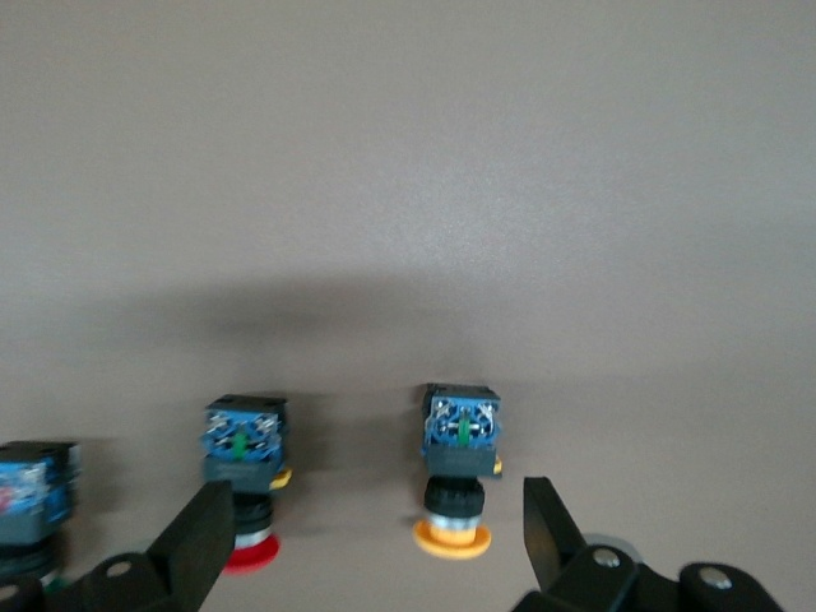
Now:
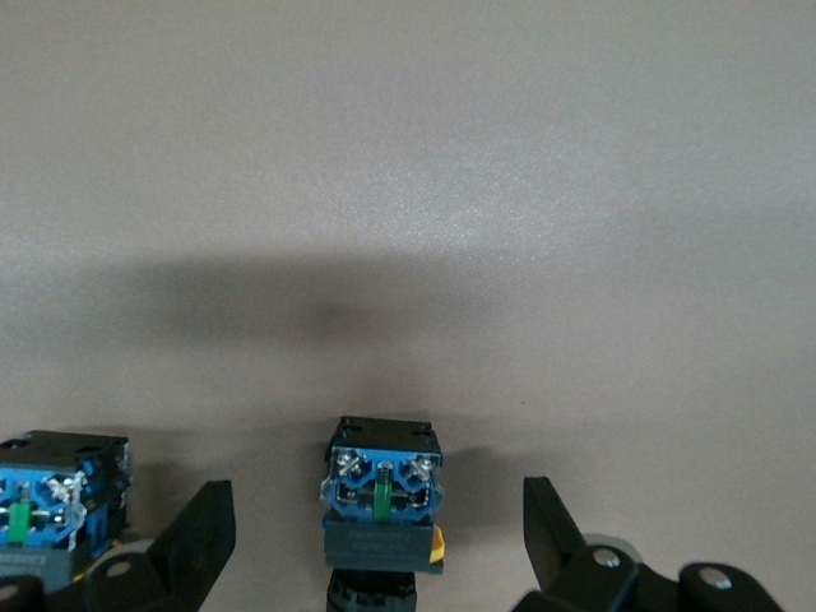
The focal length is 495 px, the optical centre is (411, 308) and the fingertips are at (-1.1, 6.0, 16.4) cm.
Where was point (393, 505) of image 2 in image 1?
[470, 434]
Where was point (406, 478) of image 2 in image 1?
[478, 417]
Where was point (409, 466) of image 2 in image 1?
[480, 409]
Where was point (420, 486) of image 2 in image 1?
[486, 422]
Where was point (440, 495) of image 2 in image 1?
[499, 428]
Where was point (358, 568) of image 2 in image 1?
[449, 474]
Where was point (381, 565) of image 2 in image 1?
[463, 473]
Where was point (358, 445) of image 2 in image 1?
[448, 396]
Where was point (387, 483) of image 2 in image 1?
[466, 420]
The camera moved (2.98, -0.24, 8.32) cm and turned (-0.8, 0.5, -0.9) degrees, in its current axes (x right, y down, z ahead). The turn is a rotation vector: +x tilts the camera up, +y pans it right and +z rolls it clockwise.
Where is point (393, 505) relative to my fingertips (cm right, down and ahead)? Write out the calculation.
Same point in image 1: (470, 434)
Lens distortion: small
Without the rotation = (470, 434) rotated by (0.8, -0.5, 0.9) degrees = (464, 427)
Shift in y = 427 − 505 = -78 px
Pixels from centre = 427 − 308 = 119 px
Depth = (focal length × move down − pixels from centre × move ahead) ÷ shift = (495 × (-0.24) − 119 × 8.32) ÷ (-78) = (-118.8 − 990.08) ÷ (-78) = -1108.88 ÷ (-78) = 14.2 cm
Right of the camera = (x − centre x) × depth ÷ focal length = (393 − 411) × 14.2 ÷ 495 = -0.5 cm
Down from the camera = (y − centre y) × depth ÷ focal length = (505 − 308) × 14.2 ÷ 495 = 5.7 cm
Offset = (right, down, depth) − fingertips = (-0.5, 5.7, 14.2) − (-1.1, 6.0, 16.4) = (0.6, -0.3, -2.2) cm
Between the fingers? yes
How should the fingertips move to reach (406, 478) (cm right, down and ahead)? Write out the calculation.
Same point in image 1: (478, 417)
Lens distortion: small
Without the rotation = (478, 417) rotated by (0.8, -0.5, 0.9) degrees = (472, 411)
Shift in y = 411 − 478 = -67 px
Pixels from centre = 411 − 308 = 103 px
Depth = (focal length × move down − pixels from centre × move ahead) ÷ shift = (495 × (-0.24) − 103 × 8.32) ÷ (-67) = (-118.8 − 856.96) ÷ (-67) = -975.76 ÷ (-67) = 14.6 cm
Right of the camera = (x − centre x) × depth ÷ focal length = (406 − 411) × 14.6 ÷ 495 = -0.1 cm
Down from the camera = (y − centre y) × depth ÷ focal length = (478 − 308) × 14.6 ÷ 495 = 5.0 cm
Offset = (right, down, depth) − fingertips = (-0.1, 5.0, 14.6) − (-1.1, 6.0, 16.4) = (1.0, -1.0, -1.8) cm
Between the fingers? maybe
